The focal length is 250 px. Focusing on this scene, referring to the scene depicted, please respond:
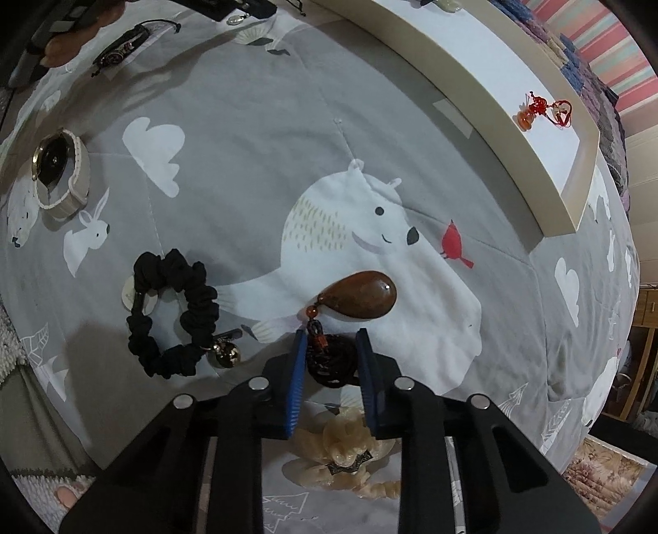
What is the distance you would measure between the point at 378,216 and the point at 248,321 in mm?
88

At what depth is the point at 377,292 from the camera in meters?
0.12

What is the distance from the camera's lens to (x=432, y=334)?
0.447 feet

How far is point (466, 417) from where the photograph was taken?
63mm

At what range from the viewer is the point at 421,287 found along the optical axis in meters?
0.14

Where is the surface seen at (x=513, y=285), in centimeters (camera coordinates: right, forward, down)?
(13.0, 14.5, 1.1)

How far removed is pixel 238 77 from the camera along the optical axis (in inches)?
4.93

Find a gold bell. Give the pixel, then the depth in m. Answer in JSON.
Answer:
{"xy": [225, 354], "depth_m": 0.113}

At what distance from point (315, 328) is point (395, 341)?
46 millimetres

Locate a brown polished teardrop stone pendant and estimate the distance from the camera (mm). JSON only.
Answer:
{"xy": [358, 294], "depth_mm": 124}

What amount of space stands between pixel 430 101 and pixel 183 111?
0.555 ft

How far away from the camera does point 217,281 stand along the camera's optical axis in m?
0.12

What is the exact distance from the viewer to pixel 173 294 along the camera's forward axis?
0.12 metres

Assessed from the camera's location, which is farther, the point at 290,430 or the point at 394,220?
the point at 394,220

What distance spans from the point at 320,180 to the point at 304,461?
0.554 ft

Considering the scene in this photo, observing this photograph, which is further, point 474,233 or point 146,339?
point 474,233

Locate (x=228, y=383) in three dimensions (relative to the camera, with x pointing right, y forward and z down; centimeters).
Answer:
(-5.6, 12.2, 6.2)

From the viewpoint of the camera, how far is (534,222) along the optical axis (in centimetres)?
15.0

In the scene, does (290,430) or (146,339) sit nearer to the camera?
(290,430)
